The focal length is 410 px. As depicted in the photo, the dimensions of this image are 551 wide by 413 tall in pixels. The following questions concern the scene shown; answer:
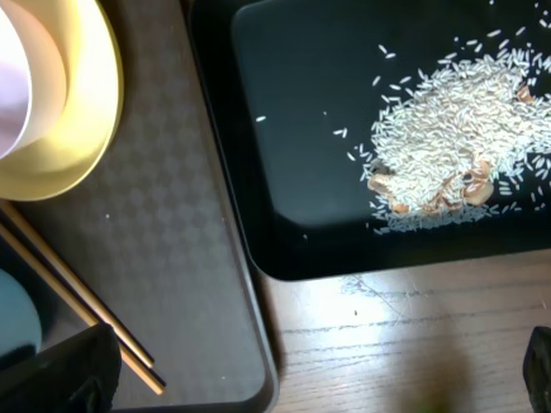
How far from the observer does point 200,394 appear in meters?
0.364

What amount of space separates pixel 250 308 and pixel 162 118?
15.7cm

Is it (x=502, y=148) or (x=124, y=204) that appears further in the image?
(x=124, y=204)

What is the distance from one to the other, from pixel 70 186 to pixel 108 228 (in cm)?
4.2

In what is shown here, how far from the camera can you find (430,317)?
29.6 centimetres

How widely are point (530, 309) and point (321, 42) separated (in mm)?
235

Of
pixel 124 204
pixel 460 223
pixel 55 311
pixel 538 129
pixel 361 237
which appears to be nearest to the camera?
pixel 538 129

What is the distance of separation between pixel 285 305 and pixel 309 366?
57mm

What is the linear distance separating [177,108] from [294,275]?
0.466ft

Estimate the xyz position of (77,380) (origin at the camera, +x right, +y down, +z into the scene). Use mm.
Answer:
(-40, 35, 87)

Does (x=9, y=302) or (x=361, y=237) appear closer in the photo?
(x=361, y=237)

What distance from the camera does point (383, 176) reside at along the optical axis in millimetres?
266

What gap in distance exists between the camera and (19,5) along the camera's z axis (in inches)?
11.67

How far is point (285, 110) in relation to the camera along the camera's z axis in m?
0.278

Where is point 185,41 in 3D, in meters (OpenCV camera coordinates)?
(-0.059, -0.110, 0.282)

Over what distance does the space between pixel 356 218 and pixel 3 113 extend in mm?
273

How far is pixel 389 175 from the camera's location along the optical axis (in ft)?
0.874

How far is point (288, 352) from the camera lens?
13.17 inches

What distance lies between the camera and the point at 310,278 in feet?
0.897

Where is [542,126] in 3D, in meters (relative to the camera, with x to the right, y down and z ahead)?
(0.165, -0.050, 0.238)

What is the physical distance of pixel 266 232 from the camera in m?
0.296

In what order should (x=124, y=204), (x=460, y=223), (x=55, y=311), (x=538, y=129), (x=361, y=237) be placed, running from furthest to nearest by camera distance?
(x=55, y=311), (x=124, y=204), (x=361, y=237), (x=460, y=223), (x=538, y=129)

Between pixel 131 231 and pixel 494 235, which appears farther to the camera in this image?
pixel 131 231
